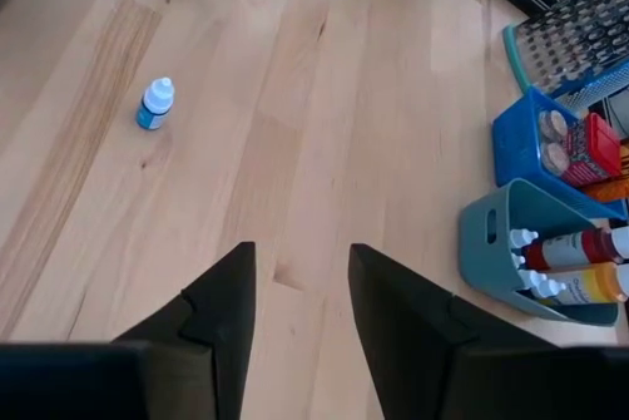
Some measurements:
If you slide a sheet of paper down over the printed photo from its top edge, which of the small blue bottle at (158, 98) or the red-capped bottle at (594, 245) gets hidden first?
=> the small blue bottle
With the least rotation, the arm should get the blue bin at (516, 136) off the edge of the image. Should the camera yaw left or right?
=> left
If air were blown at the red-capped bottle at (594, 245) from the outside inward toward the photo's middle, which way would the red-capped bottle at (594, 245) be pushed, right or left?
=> left
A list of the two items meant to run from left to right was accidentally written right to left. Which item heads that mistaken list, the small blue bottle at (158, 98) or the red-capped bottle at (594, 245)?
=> the red-capped bottle
